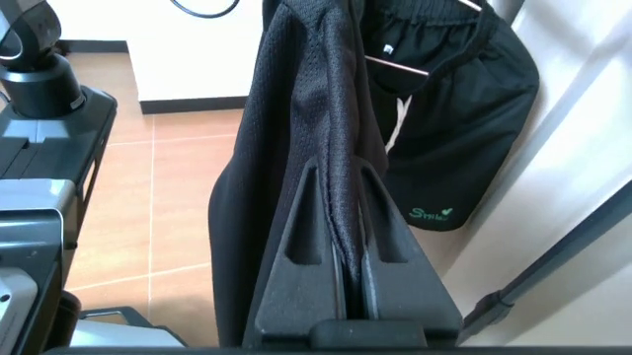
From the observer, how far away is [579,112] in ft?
1.507

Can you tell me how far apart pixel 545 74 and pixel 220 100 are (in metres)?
1.580

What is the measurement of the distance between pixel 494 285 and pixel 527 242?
15.2cm

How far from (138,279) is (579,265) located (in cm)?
119.0

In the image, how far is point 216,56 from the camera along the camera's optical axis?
5.547 ft

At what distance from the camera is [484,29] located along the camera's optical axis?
45.7 cm

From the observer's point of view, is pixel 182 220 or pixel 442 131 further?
pixel 182 220

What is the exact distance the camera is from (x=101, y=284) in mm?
1048

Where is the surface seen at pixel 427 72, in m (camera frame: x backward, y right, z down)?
(-0.545, 0.196, -0.173)

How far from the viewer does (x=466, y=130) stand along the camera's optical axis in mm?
548

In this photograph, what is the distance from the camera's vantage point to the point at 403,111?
0.530 meters

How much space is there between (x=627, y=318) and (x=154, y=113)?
1886mm

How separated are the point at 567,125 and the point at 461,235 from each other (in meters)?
0.339

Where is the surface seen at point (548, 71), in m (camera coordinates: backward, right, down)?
(-0.491, 0.368, -0.159)

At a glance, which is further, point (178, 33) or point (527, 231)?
point (178, 33)

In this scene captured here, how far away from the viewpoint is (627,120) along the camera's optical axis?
1.366 feet

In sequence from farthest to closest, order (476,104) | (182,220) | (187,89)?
(187,89)
(182,220)
(476,104)

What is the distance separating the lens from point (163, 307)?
3.378 feet

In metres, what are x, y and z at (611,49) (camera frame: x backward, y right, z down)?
(-0.413, 0.393, -0.162)

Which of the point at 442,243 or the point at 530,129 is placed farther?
the point at 442,243

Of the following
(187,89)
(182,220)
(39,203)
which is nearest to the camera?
(39,203)

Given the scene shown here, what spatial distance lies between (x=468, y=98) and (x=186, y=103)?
61.30 inches

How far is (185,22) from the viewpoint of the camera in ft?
5.080
